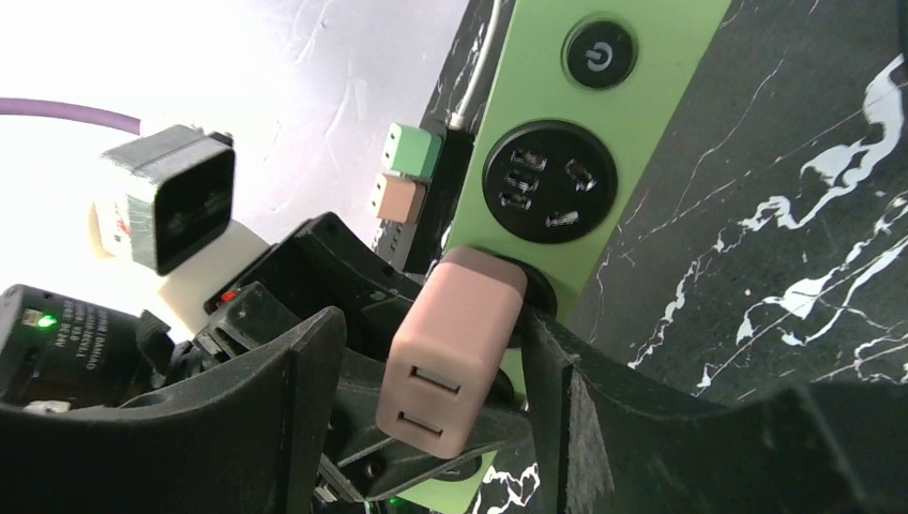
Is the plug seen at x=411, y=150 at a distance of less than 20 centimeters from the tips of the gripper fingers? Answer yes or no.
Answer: no
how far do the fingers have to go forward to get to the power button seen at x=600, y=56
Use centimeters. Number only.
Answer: 2.5
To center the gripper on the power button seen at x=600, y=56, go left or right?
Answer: right
